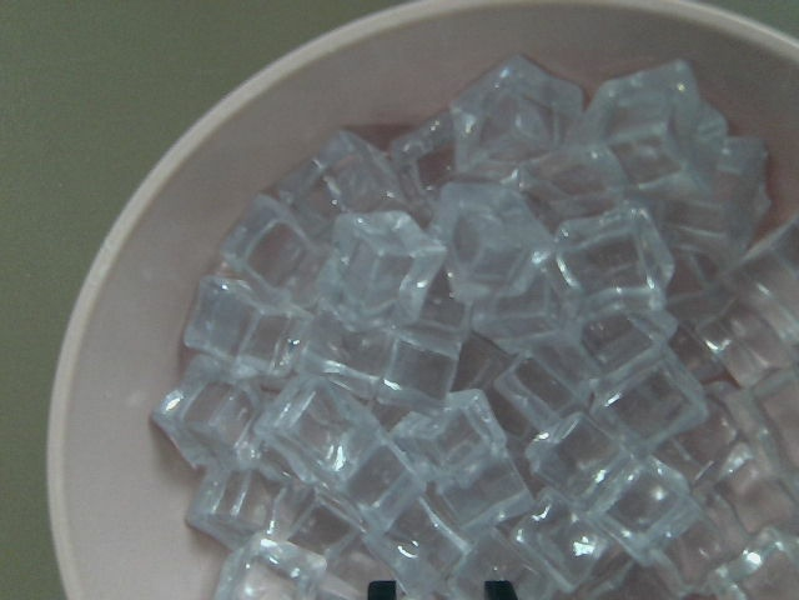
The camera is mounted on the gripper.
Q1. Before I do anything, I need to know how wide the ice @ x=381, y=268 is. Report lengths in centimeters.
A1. 2.9 cm.

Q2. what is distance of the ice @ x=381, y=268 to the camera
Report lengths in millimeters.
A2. 160 mm.

